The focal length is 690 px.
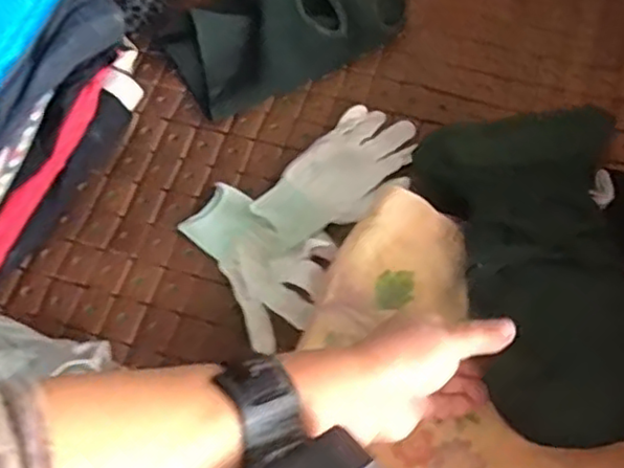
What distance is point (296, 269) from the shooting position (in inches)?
23.70

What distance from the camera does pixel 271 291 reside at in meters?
0.61

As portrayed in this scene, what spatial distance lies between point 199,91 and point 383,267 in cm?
27.9

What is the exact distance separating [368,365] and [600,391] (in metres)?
0.20

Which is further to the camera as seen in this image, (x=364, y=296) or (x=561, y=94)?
(x=561, y=94)

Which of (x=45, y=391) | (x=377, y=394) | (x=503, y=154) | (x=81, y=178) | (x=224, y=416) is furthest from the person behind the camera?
(x=81, y=178)

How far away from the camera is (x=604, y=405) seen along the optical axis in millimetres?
482

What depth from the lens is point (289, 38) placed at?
0.71 m

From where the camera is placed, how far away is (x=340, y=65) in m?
0.72

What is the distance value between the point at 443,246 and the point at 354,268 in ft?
0.28

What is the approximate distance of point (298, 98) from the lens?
2.331 feet

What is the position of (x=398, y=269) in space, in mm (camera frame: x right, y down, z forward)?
(71, 29, 560)

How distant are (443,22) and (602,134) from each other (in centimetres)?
25.8

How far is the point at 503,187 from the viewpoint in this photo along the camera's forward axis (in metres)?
0.58

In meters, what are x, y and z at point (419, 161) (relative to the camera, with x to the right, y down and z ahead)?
(0.102, -0.068, 0.642)

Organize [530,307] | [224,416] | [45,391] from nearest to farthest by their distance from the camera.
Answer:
[45,391], [224,416], [530,307]

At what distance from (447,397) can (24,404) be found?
11.83 inches

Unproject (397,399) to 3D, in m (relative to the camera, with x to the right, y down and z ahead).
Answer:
(0.050, 0.095, 0.403)

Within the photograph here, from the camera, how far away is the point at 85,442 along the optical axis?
0.995 ft

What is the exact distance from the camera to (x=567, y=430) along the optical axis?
0.48 metres

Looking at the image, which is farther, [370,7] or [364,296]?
[370,7]

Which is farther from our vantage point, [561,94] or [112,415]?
[561,94]

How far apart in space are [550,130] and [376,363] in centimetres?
30.4
